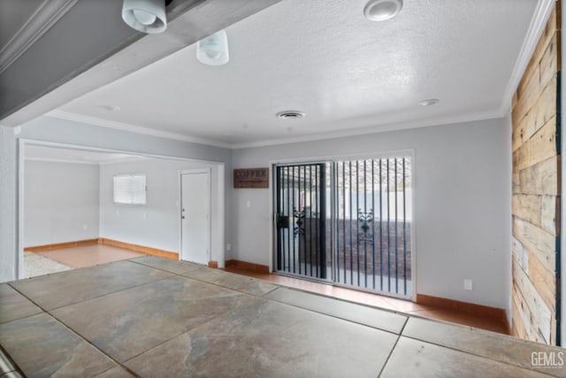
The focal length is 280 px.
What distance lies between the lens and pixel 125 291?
3.17 ft

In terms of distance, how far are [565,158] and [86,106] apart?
3699mm

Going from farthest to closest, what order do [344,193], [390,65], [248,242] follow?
[248,242], [344,193], [390,65]

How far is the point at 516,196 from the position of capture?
2.31 metres

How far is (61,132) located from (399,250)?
15.6ft

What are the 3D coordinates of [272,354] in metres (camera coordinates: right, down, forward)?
(-0.02, 0.35, 0.58)

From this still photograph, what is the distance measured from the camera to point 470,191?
3195 mm

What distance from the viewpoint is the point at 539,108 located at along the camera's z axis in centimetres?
153

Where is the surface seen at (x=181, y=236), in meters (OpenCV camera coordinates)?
(-2.11, 1.00, 5.74)

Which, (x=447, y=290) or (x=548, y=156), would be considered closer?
(x=548, y=156)

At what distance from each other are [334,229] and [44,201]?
284 inches

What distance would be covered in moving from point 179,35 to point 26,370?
3.10 ft

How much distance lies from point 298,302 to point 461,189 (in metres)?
3.16

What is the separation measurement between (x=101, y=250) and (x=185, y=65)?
261 inches

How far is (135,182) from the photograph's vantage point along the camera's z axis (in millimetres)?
6762

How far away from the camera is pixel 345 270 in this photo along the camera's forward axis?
163 inches

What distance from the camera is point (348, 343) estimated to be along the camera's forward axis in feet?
2.05

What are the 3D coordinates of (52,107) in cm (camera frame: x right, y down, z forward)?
(-146, -52, 174)

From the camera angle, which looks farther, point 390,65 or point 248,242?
point 248,242

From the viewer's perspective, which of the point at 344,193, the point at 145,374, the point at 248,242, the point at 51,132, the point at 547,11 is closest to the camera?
the point at 145,374

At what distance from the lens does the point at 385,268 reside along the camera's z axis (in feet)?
14.6

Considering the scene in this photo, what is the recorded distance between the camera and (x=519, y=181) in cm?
219
